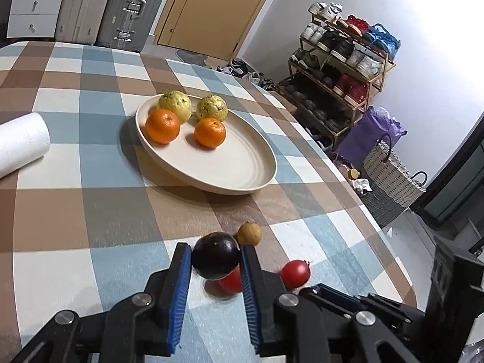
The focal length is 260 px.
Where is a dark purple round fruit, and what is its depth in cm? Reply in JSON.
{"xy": [216, 252], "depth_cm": 12.0}
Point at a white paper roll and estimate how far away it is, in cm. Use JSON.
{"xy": [10, 145], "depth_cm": 16.4}
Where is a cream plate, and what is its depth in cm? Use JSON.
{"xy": [241, 166], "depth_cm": 35.1}
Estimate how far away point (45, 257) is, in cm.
15.8
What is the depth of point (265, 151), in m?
0.38
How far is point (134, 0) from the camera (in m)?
1.29
